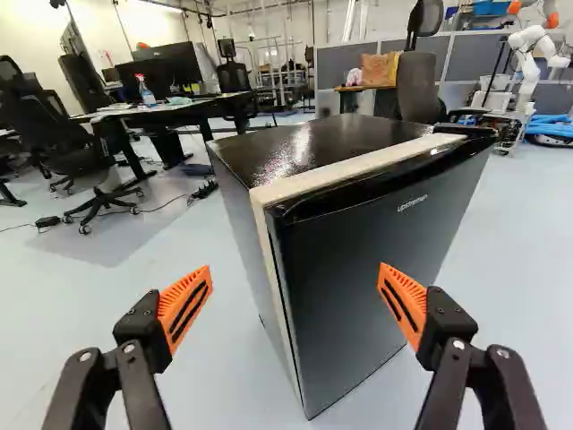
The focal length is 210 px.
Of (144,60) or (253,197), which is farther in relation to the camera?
(144,60)

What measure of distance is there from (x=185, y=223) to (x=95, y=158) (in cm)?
75.7

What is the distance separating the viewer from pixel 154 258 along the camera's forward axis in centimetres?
138.7

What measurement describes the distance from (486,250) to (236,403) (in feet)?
4.810

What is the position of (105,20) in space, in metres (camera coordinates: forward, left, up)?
(4.419, 4.139, 4.460)

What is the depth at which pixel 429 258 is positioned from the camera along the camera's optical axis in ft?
1.649

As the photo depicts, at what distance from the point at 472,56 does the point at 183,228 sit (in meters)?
4.031

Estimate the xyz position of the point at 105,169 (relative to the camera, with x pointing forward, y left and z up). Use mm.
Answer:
(1632, 1466, 420)

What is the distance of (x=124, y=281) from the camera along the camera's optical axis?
1.245 m

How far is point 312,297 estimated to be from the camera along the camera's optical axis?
1.105 ft

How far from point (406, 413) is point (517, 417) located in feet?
2.735

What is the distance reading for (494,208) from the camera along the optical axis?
1.539 metres

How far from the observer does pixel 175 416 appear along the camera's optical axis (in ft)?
2.319

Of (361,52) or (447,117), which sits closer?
(447,117)

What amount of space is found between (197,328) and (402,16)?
798.4cm

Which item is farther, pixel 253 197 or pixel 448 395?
pixel 253 197

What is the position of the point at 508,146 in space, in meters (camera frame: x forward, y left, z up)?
(2.310, -2.370, 0.861)

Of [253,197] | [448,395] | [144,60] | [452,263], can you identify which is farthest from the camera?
[144,60]

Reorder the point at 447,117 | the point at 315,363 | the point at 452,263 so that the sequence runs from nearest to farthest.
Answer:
1. the point at 315,363
2. the point at 452,263
3. the point at 447,117

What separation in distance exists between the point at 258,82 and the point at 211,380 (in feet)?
22.291

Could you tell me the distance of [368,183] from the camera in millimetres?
294

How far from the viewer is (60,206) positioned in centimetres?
220.7

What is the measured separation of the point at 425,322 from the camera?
0.382ft
